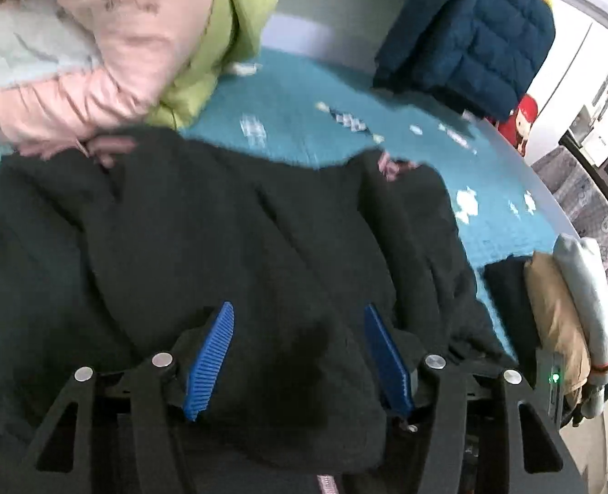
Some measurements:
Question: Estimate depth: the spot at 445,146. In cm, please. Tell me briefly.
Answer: Maybe 67.6 cm.

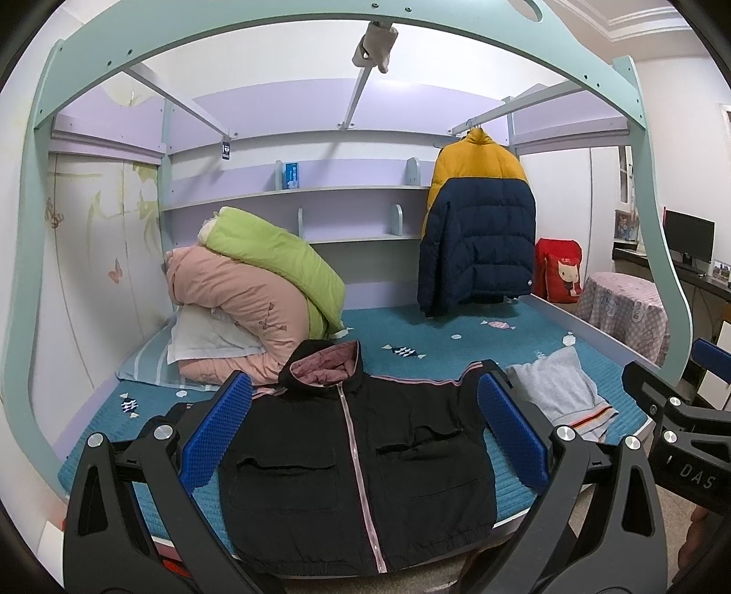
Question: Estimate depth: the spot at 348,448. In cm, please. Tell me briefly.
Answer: Maybe 54.9 cm.

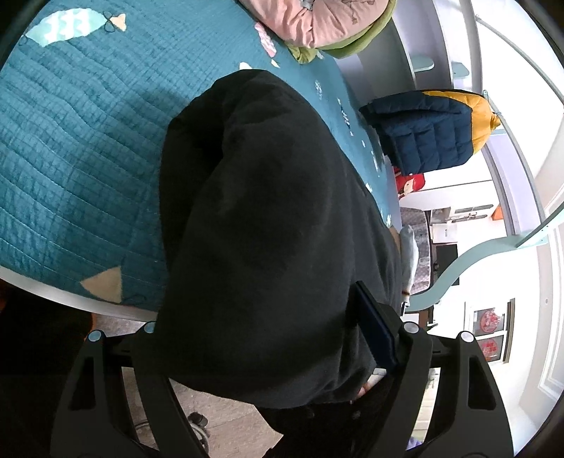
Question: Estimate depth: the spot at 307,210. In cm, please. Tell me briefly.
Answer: Maybe 9.0 cm.

